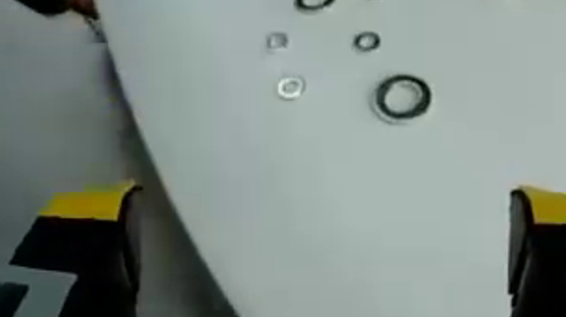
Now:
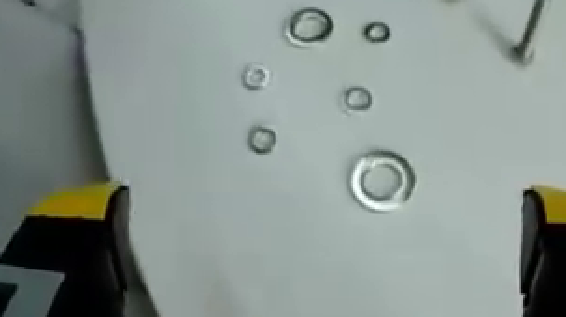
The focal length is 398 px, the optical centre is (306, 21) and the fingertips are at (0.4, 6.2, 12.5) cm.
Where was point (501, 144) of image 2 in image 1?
[499, 65]
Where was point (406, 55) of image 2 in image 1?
[404, 4]
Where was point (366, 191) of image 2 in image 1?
[388, 109]
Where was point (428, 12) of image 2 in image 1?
out of view
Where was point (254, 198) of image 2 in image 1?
[287, 137]
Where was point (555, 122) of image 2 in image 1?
[543, 42]
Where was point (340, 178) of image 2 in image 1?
[363, 103]
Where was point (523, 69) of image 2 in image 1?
out of view
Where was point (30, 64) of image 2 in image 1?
[61, 76]
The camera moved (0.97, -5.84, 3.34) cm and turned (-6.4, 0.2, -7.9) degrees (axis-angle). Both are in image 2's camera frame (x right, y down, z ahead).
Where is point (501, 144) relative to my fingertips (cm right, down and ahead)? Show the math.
Match in image 1: (499, 65)
Lens distortion: too large to triangulate
Estimated depth: about 20.2 cm
Right of the camera: about 11.2 cm
Down from the camera: about 7.1 cm
From the fingertips = (right, down, depth) - fingertips = (11.2, 7.1, 20.2) - (0.4, 6.2, 12.5) = (10.8, 0.9, 7.7) cm
Would closing now pinch that exact spot? no
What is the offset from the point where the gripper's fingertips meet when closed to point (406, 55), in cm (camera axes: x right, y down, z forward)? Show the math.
Match in image 1: (404, 4)
Lens distortion: small
With the camera's turn undone = (404, 4) rotated by (6.4, -0.2, 7.9) degrees = (408, -27)
Parallax in y = -27 - 55 = -82 px
Pixels from centre = -27 - 21 = -48 px
Depth = (focal length * move down - pixels from centre * move ahead) / parallax = (398 * (-5.84) - (-48) * 3.34) / (-82) = (-2324.32 - (-160.32)) / (-82) = -2164 / (-82) = 26.4 cm
Right of the camera = (x - centre x) * depth / focal length = (406 - 306) * 26.4 / 398 = 6.6 cm
Down from the camera = (y - centre y) * depth / focal length = (55 - 21) * 26.4 / 398 = 2.3 cm
From the fingertips = (right, down, depth) - fingertips = (6.6, 2.3, 26.4) - (0.4, 6.2, 12.5) = (6.2, -3.9, 13.9) cm
Would closing now pinch that exact spot? no
